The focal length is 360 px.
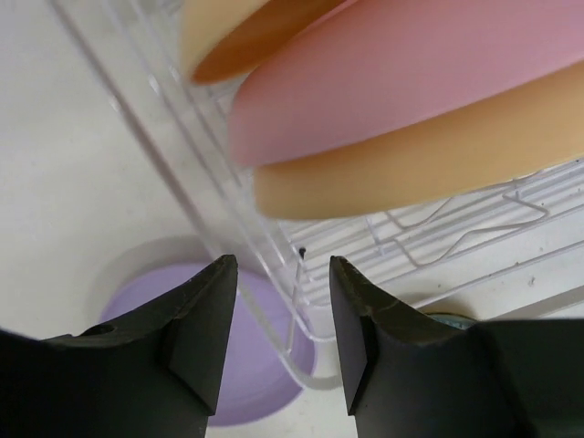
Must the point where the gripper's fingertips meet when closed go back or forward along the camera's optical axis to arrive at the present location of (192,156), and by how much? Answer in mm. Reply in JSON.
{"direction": "forward", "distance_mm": 119}

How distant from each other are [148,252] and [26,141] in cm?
12.0

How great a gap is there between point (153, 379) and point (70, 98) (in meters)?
0.253

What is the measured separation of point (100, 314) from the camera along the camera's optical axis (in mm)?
332

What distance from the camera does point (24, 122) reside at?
25.5 centimetres

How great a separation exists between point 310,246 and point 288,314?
0.074 meters

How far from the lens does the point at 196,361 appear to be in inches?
3.68

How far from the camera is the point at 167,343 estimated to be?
0.240 feet

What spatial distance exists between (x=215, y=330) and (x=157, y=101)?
196mm

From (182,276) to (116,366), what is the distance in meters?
0.273

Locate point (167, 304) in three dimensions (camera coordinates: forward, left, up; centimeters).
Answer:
(9.2, 3.3, -2.1)

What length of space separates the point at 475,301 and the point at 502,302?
1.04 inches

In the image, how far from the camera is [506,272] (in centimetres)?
31.7

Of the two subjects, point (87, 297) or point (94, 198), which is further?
point (87, 297)

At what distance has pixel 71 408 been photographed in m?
0.048

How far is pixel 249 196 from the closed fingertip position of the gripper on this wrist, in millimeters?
142

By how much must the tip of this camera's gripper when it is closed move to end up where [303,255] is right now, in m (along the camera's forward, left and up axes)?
(0.159, -0.013, -0.010)

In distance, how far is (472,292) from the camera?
332 mm

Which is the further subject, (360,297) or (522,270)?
(522,270)

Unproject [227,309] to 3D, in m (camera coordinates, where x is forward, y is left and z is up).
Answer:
(0.134, 0.025, -0.032)

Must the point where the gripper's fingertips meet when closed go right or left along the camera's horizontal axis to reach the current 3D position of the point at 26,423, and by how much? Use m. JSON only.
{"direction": "left", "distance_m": 0.025}

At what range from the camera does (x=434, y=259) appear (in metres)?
0.315

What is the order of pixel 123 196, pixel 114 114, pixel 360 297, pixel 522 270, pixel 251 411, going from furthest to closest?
pixel 251 411, pixel 522 270, pixel 123 196, pixel 114 114, pixel 360 297

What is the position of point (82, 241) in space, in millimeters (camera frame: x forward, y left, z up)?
(298, 179, -14)

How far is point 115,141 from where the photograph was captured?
0.861 ft

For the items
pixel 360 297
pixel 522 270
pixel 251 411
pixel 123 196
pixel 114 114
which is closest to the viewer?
pixel 360 297

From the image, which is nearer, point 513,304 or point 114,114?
point 114,114
